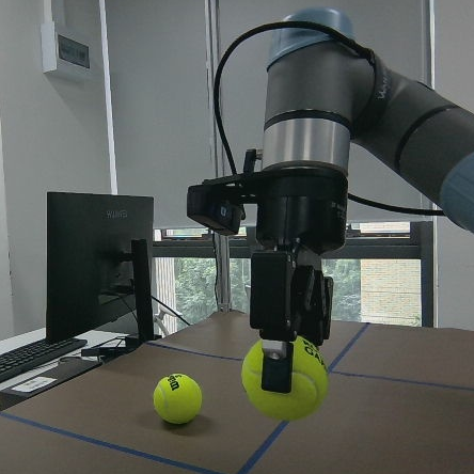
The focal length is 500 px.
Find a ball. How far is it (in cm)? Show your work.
Pixel: (177, 397)
Opposite edges: (177, 374), (177, 423)
Size in the image = 423 - 374 = 49 px
Actual size ≈ 6.5 cm
Depth = focal length * actual size / size in the image = 500 * 6.5 / 49 = 66.3 cm
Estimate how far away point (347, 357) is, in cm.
95.7
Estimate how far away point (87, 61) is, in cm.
268.0
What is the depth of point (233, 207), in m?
0.474
